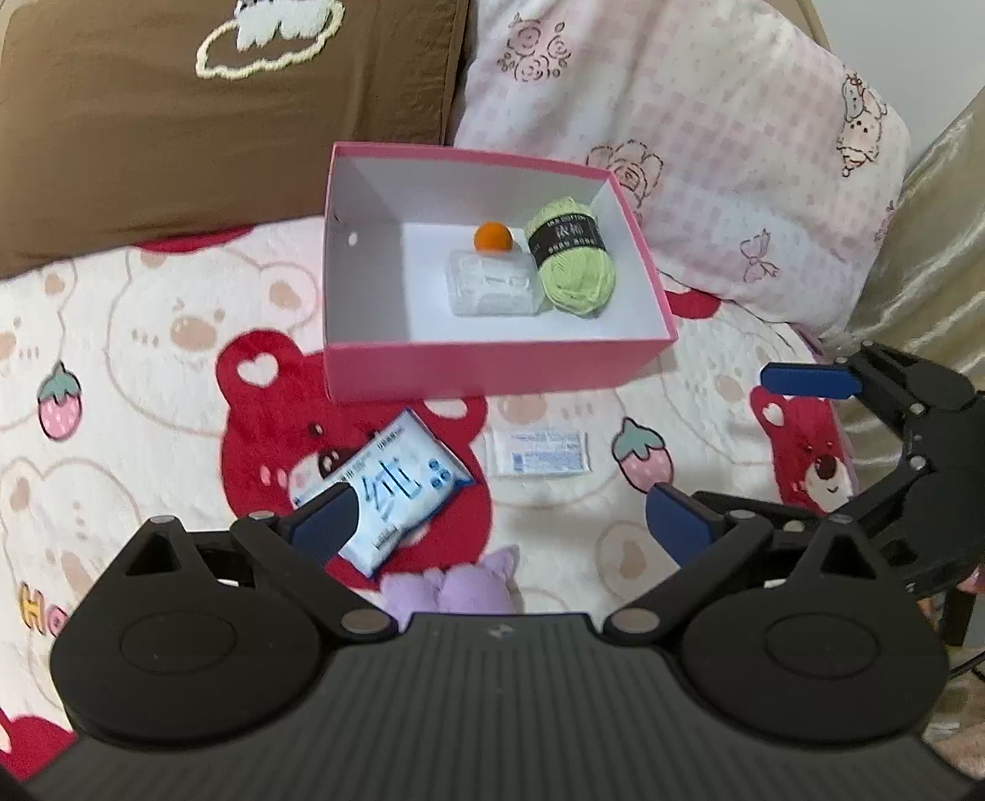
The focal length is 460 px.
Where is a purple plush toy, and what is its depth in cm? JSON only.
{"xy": [463, 588], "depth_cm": 30.6}
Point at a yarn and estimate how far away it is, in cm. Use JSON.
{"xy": [576, 271], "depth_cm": 42.3}
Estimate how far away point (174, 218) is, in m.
0.353
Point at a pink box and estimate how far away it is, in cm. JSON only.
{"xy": [401, 207], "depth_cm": 43.8}
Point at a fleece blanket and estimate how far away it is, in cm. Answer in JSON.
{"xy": [141, 404], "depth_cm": 31.4}
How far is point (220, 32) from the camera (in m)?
0.279
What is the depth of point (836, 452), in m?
0.502
